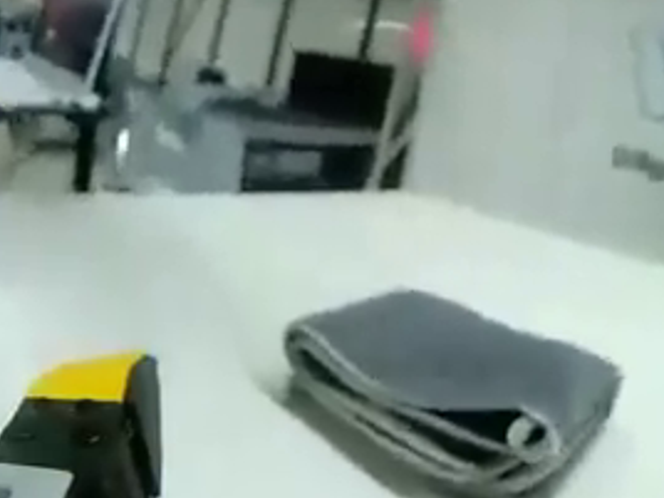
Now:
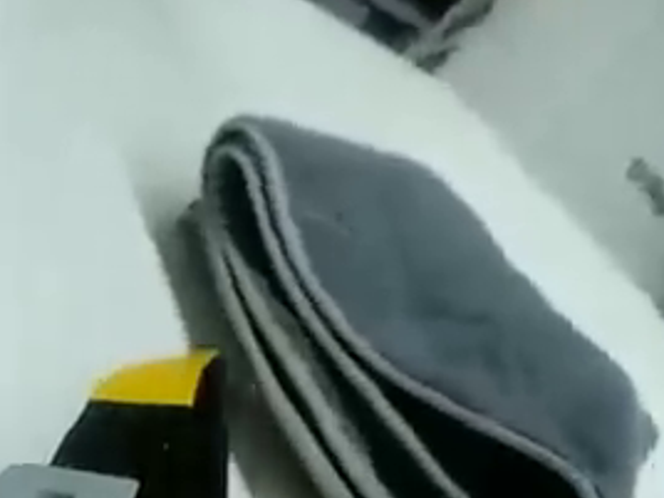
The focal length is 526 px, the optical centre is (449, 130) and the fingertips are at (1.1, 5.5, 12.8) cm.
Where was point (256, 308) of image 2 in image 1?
[351, 407]
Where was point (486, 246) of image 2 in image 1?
[467, 315]
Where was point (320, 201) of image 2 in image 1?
[359, 344]
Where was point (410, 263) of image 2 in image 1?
[423, 348]
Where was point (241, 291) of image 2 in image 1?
[339, 403]
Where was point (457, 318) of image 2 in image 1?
[460, 362]
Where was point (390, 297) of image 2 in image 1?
[419, 369]
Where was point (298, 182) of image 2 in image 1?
[341, 341]
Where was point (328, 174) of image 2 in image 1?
[356, 327]
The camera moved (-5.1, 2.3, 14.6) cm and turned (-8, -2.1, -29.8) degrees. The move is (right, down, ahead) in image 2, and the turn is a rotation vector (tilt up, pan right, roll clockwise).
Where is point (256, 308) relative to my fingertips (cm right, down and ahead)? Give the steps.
Same point in image 1: (351, 407)
Lens distortion: too large to triangulate
Depth by eye ≈ 14.8 cm
Right of the camera ≈ -6.0 cm
Down from the camera ≈ 5.5 cm
Offset = (right, down, depth) − fingertips = (-6.0, 5.5, 14.8) − (1.1, 5.5, 12.8) = (-7.1, 0.0, 2.0) cm
If I closed now, would that point be between the fingertips? no
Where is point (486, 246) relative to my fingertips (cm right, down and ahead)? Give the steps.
Same point in image 1: (467, 315)
Lens distortion: too large to triangulate
Depth by eye ≈ 23.7 cm
Right of the camera = (x − centre x) × depth ÷ focal length = (486 − 449) × 23.7 ÷ 526 = 1.7 cm
Down from the camera = (y − centre y) × depth ÷ focal length = (246 − 130) × 23.7 ÷ 526 = 5.2 cm
Offset = (right, down, depth) − fingertips = (1.7, 5.2, 23.7) − (1.1, 5.5, 12.8) = (0.6, -0.3, 10.9) cm
If I closed now, would that point be between the fingertips? no
